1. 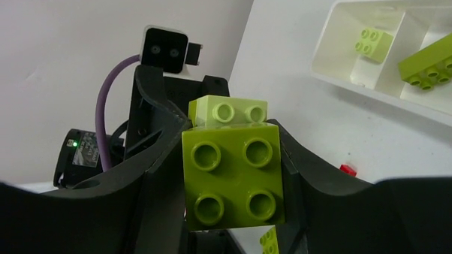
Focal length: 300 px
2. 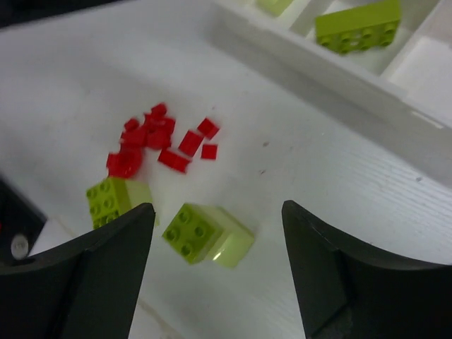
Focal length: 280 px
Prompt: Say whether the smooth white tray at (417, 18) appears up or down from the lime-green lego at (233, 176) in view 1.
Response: Up

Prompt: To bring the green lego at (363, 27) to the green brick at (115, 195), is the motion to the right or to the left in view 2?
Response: Left

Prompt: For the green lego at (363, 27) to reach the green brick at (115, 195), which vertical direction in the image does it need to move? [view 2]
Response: Down

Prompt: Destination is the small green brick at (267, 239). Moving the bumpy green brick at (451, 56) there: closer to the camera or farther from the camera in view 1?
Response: Farther

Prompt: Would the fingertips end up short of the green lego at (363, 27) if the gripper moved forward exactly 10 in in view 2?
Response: No

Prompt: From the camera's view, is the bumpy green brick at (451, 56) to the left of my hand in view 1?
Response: No

